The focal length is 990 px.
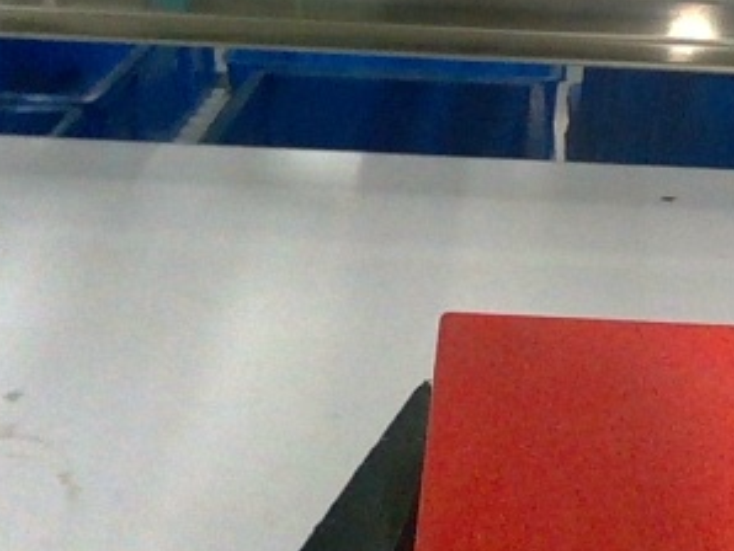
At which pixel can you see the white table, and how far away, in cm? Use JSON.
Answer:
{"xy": [20, 306], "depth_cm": 46.1}

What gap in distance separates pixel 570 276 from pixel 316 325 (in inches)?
4.59

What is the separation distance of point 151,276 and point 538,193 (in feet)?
0.62

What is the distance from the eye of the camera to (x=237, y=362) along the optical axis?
1.392 feet

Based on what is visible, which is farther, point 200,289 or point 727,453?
point 200,289

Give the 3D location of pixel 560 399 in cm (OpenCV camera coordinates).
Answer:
(1.5, 1.0, 7.5)

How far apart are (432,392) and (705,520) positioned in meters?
0.02

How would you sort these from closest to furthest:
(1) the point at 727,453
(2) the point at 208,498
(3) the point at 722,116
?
(1) the point at 727,453, (2) the point at 208,498, (3) the point at 722,116

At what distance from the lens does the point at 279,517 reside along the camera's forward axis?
1.206ft

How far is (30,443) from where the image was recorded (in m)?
0.40

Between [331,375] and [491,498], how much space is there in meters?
0.34

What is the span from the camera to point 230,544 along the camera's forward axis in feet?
1.18

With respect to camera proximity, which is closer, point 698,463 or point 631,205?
point 698,463

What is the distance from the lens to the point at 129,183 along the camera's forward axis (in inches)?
20.67

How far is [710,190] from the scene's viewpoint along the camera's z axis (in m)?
0.50

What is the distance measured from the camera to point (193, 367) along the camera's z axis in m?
0.42

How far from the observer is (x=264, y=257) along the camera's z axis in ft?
1.55

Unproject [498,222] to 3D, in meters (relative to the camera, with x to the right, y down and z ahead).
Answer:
(0.065, -0.026, 0.483)
